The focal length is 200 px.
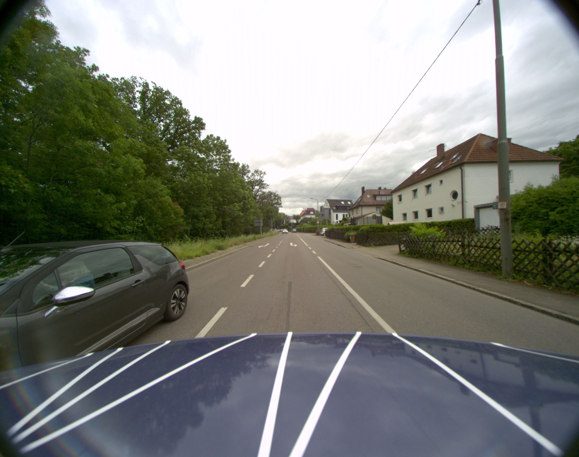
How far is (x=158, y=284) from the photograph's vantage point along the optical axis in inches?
128

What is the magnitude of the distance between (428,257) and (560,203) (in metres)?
4.71

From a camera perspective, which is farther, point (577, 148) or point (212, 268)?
point (577, 148)

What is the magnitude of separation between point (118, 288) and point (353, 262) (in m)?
8.96

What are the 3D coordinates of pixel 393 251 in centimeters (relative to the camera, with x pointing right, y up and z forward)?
(659, -135, 1311)

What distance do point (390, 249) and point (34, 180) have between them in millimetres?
20153

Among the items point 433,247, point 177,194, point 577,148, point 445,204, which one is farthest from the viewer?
point 577,148

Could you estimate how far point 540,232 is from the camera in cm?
768

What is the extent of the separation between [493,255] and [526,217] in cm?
496

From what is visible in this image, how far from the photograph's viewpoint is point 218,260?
37.0 ft

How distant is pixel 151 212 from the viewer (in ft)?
49.7

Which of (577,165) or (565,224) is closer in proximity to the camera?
(565,224)

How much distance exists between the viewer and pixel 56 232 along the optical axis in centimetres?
954

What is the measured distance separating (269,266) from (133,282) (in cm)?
674

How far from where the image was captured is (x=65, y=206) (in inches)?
360

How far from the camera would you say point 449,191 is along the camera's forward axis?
67.8 ft

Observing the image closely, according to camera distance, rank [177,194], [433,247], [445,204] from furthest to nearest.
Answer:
[177,194]
[445,204]
[433,247]

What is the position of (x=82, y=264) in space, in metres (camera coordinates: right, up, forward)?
(-2.39, -0.38, 2.34)

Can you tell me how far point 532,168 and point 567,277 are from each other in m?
22.7

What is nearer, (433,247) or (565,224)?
(565,224)

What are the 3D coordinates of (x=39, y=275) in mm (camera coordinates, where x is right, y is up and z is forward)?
(-2375, -424, 1920)

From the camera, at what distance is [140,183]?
1447cm

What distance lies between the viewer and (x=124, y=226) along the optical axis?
1483 cm
